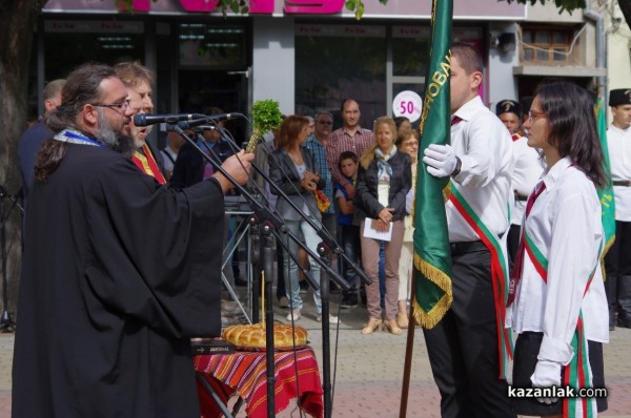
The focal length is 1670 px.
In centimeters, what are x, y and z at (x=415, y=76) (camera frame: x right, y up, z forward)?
(157, 207, 2601)

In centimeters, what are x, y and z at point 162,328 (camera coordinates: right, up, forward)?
(-61, -48, 667)

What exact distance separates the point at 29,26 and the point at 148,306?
10391 mm

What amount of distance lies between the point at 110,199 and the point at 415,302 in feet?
7.47

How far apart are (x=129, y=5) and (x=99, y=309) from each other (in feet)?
37.6

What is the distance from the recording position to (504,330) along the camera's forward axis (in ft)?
27.2

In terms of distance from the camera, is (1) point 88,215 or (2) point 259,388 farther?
(2) point 259,388

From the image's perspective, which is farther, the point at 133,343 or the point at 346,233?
the point at 346,233

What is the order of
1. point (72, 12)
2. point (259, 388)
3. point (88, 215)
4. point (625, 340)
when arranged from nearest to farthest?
point (88, 215) < point (259, 388) < point (625, 340) < point (72, 12)

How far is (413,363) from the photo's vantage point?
13.8 m

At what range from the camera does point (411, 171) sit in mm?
15983

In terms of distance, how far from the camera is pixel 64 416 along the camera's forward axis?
257 inches

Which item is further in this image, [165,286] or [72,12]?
[72,12]

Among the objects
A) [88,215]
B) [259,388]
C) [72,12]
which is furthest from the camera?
[72,12]

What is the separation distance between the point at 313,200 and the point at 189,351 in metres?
9.56

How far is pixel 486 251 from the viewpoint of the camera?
8.33m

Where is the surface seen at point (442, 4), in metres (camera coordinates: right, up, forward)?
(0.64, 1.03, 8.42)

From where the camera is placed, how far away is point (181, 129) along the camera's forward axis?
272 inches

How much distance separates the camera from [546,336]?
657 centimetres

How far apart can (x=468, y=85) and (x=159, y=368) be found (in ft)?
8.63

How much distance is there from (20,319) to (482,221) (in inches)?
99.5

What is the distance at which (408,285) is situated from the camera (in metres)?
16.4

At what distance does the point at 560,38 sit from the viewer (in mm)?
27501
